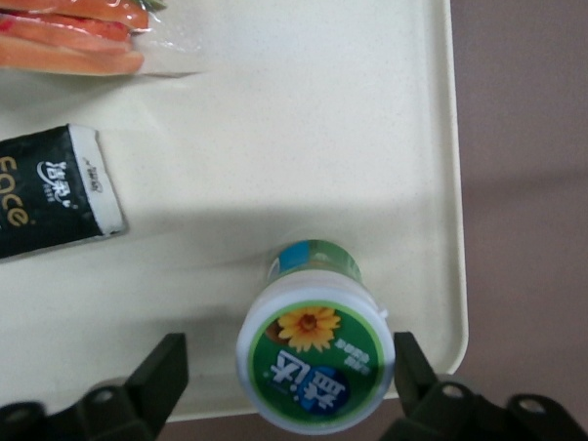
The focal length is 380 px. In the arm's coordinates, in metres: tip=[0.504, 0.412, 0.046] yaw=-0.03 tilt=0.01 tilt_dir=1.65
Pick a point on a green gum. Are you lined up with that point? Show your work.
Green gum: pixel (315, 359)
Where the gripper would land: (293, 338)
Offset right in the image ≈ 0.010 m
Offset up in the image ≈ 0.006 m, ignoring height (the point only appears below the landing spot because of the viewpoint)
Image right, in the arm's axes = (cos(yaw), sin(yaw)) = (cos(-0.03), sin(-0.03)) = (1.000, -0.030)
Image up, in the arm's axes = (-sin(yaw), cos(yaw)) = (0.030, 1.000)
Move = offset right × image right + offset up × image up = 0.010 × (1.000, -0.030) + 0.006 × (0.030, 1.000) = (0.010, 0.006) m
Target = tip + move = (0.504, 0.412) + (0.010, 0.006) = (0.514, 0.418) m
Length of the move = √(0.010² + 0.006²) = 0.012 m
Lined up (within 0.02 m)? 0.012 < 0.02, so yes
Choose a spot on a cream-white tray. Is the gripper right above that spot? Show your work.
Cream-white tray: pixel (292, 120)
Where the gripper would land: (293, 338)
Offset right in the image ≈ -0.001 m
Offset up in the image ≈ 0.094 m
Image right, in the arm's axes = (cos(yaw), sin(yaw)) = (cos(-0.03), sin(-0.03)) = (1.000, -0.030)
Image up, in the arm's axes = (-sin(yaw), cos(yaw)) = (0.030, 1.000)
Move = offset right × image right + offset up × image up = -0.001 × (1.000, -0.030) + 0.094 × (0.030, 1.000) = (0.002, 0.094) m
Target = tip + move = (0.504, 0.412) + (0.002, 0.094) = (0.506, 0.506) m
Length of the move = √(0.002² + 0.094²) = 0.094 m
Lined up (within 0.02 m)? 0.094 ≥ 0.02, so no
